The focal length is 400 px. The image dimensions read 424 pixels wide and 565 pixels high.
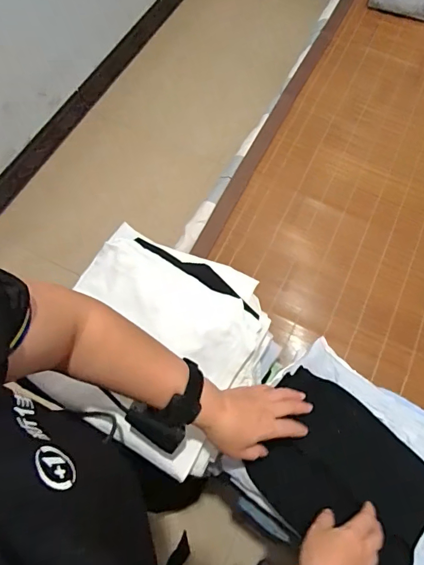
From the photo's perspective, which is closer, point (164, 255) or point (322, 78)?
point (164, 255)

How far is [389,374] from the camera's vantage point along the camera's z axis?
0.83 meters

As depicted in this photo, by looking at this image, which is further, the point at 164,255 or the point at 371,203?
the point at 371,203

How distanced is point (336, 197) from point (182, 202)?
822mm

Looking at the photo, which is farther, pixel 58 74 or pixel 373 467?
pixel 58 74

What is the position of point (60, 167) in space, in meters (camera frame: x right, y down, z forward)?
(-0.605, -0.484, 1.693)

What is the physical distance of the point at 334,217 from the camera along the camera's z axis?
3.077 ft

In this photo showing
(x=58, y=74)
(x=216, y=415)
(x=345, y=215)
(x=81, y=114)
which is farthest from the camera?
(x=81, y=114)

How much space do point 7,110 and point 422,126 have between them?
134.1 cm

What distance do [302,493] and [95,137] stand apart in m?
1.60

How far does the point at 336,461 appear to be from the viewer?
0.59 m

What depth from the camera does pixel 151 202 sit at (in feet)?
5.48

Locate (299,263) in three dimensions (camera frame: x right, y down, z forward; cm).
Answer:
(21.0, -4.9, 91.9)

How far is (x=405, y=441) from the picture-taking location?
0.57 metres

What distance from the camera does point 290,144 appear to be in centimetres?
100.3

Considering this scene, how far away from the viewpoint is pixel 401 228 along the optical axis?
0.91 meters

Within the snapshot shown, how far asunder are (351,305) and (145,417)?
0.56 m

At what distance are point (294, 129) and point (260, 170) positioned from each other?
157 millimetres

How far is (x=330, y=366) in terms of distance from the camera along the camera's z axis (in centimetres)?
60.1

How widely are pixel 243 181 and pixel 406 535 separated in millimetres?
760

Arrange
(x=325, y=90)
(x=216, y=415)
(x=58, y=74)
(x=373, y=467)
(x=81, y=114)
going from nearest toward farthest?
(x=216, y=415), (x=373, y=467), (x=325, y=90), (x=58, y=74), (x=81, y=114)

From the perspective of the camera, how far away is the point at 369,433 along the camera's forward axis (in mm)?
582

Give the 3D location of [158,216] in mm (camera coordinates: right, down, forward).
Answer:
(-208, -281, 1650)
